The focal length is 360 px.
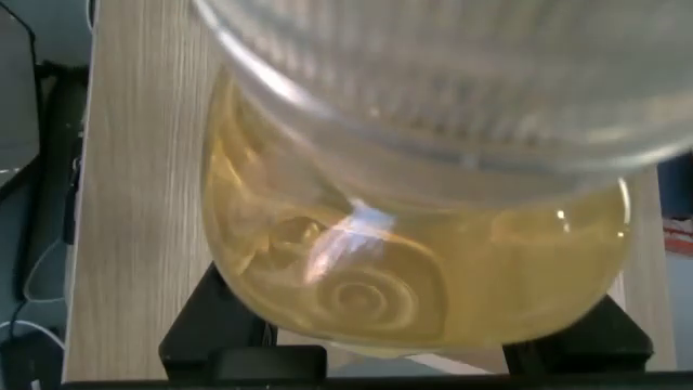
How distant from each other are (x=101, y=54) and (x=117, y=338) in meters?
0.23

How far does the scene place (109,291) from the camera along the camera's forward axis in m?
0.28

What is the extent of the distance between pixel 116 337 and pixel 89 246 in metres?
0.07

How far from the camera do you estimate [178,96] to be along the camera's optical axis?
12.49 inches

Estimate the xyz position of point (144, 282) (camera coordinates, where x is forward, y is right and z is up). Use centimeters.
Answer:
(29.1, -16.5, -7.4)

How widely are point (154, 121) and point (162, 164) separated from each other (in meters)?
0.04

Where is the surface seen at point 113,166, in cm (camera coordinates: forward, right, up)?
(28.1, -18.5, 2.1)

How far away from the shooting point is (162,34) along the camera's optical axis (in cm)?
31.3

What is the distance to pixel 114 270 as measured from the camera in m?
0.28

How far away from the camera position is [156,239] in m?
0.30

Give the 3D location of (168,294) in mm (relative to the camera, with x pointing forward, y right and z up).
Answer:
(302, -151, -87)

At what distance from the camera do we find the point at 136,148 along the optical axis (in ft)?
0.96

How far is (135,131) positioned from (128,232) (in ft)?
0.27

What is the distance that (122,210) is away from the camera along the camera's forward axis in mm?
284

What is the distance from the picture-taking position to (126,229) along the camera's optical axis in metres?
0.28

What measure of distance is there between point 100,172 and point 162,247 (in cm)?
7.7

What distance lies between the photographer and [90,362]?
26.5cm

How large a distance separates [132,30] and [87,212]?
15.6cm
